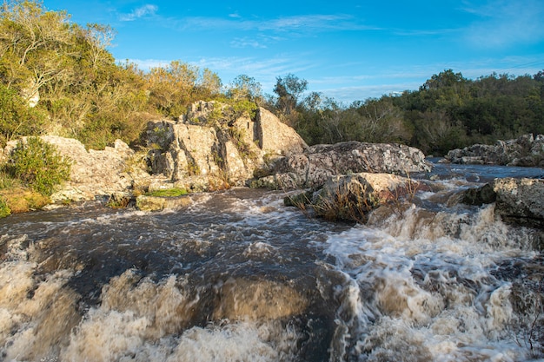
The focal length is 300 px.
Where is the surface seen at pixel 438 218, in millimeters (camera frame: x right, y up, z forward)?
(3660, -822, 6547)

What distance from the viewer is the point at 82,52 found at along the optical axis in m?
20.7

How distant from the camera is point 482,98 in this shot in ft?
140

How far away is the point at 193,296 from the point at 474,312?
385 centimetres

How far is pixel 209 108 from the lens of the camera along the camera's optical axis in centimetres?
1794

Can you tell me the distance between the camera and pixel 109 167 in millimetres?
14172

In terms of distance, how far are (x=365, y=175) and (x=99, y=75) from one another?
2035 centimetres

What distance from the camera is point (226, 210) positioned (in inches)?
378

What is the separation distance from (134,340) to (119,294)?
110 centimetres

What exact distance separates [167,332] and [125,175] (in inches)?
456

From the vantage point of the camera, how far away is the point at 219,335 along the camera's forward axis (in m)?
3.69

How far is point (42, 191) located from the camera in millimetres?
10664

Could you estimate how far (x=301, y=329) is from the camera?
3.80 meters

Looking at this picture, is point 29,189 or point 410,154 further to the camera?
point 410,154

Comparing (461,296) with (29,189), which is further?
(29,189)

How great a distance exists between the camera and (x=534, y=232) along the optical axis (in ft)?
18.2

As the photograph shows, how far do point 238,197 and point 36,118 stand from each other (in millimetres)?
9891

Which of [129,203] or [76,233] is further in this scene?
[129,203]

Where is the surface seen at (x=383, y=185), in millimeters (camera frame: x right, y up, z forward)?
(3145, -122, 8383)

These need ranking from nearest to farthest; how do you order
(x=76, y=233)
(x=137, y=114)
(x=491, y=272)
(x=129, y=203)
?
1. (x=491, y=272)
2. (x=76, y=233)
3. (x=129, y=203)
4. (x=137, y=114)

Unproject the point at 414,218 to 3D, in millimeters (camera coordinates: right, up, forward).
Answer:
(3220, -847, 6746)

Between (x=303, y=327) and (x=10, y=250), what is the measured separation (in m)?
6.57

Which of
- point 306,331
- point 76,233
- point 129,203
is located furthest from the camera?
point 129,203
